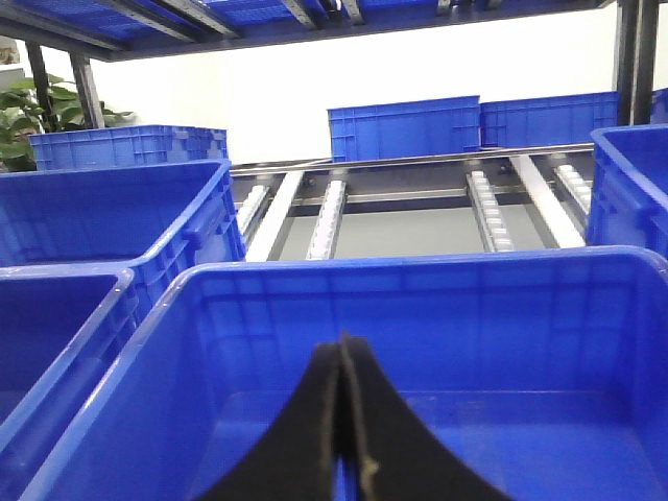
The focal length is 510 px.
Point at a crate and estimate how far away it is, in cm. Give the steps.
Pixel: (439, 125)
Edge pixels: (331, 136), (478, 123)
Size in pixels = sqrt((478 - 331)^2 + (136 - 123)^2) = 148 px
Real size ≈ 37.7 cm
Distance = focal length * real size / size in pixels = 510 * 37.7 / 148 = 129.9 cm
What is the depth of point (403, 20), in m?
1.68
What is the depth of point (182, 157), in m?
1.56
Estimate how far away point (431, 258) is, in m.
0.46
